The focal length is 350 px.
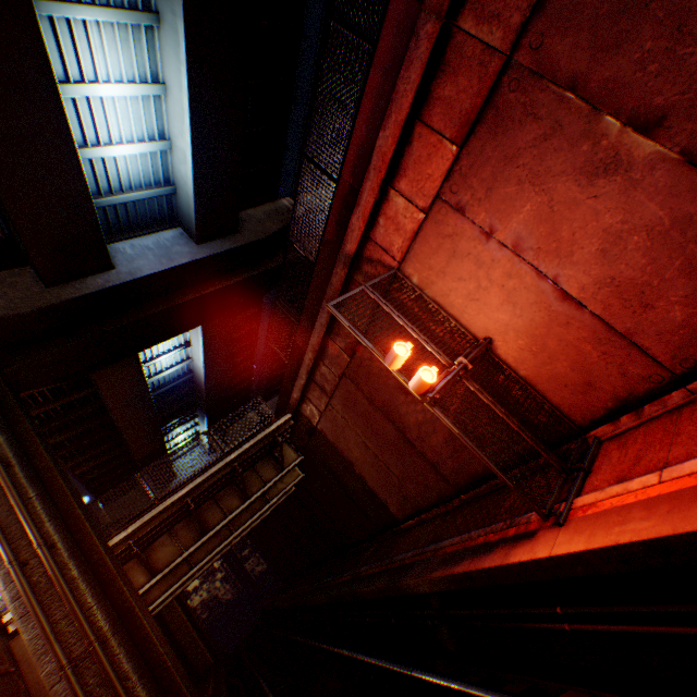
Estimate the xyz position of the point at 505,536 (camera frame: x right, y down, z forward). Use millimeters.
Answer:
(2660, 3175, 5891)

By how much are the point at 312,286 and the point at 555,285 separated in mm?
6441

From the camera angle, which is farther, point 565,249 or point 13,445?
point 13,445

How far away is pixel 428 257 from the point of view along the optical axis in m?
6.89

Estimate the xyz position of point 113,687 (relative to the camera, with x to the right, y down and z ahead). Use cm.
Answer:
(-488, 705, 725)

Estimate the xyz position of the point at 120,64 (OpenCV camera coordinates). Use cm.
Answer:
(-676, -840, 1032)

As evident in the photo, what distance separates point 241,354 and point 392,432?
2075 cm

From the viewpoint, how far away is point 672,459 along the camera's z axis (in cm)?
418

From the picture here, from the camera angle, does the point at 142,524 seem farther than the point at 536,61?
Yes

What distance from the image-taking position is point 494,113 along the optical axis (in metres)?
5.06

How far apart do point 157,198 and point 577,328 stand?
15.1 m

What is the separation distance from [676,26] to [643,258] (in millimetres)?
2439

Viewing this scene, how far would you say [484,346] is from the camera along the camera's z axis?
6.58 metres

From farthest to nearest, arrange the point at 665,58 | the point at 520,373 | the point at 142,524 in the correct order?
the point at 142,524 → the point at 520,373 → the point at 665,58

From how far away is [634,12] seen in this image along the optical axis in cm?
378

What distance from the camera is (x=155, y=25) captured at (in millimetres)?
9969

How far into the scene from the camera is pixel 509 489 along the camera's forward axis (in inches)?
296

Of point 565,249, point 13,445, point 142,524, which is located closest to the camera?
point 565,249

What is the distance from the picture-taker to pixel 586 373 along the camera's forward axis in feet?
19.1

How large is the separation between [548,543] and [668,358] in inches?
123

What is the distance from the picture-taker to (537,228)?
5.36m

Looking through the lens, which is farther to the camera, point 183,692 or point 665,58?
point 183,692

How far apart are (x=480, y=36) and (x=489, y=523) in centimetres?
808
